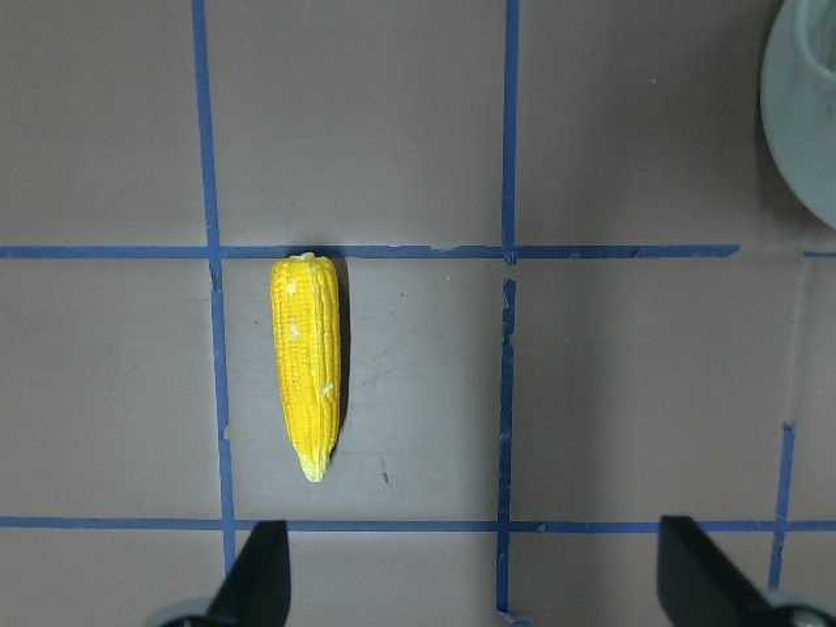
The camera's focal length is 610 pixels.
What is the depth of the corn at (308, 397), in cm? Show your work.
Real size ≈ 16.0 cm
Edges: (302, 255), (313, 481)
Size in the image = √((313 − 302)² + (481 − 255)²) = 226 px
Depth = focal length × real size / size in the image = 610 × 16.0 / 226 = 43.2 cm
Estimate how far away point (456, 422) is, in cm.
45.0
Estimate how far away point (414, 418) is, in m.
0.45
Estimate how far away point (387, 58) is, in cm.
39.7
